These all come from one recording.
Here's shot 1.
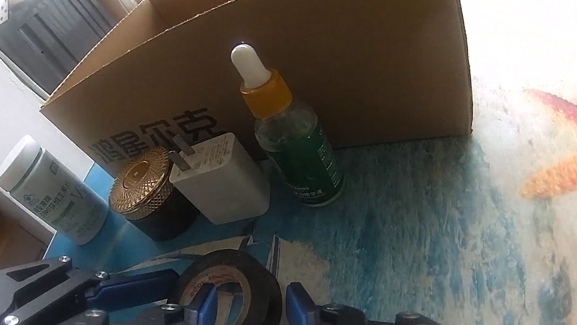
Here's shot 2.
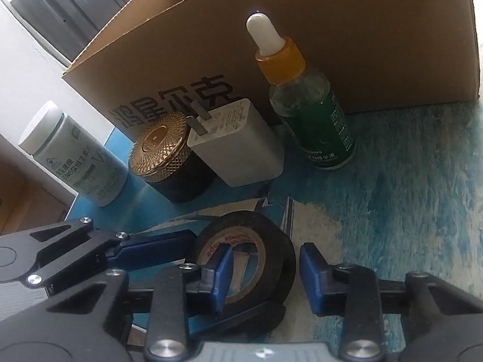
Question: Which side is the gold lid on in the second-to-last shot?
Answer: Left.

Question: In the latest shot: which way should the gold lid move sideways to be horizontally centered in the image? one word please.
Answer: Right.

